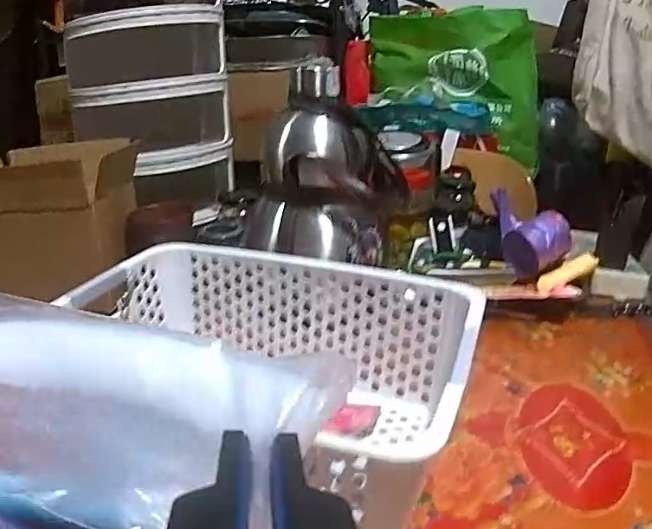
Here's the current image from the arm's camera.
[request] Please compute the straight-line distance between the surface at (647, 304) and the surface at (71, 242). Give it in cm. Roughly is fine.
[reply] The distance is about 77 cm.
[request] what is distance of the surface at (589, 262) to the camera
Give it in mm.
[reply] 670 mm.
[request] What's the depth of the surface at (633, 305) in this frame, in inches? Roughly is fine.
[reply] Somewhere near 26 in.
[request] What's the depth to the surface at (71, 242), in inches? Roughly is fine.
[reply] It's roughly 23 in from the lens.
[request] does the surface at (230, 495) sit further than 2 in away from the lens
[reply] yep
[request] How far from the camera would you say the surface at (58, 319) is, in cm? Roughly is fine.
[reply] Close to 16 cm.
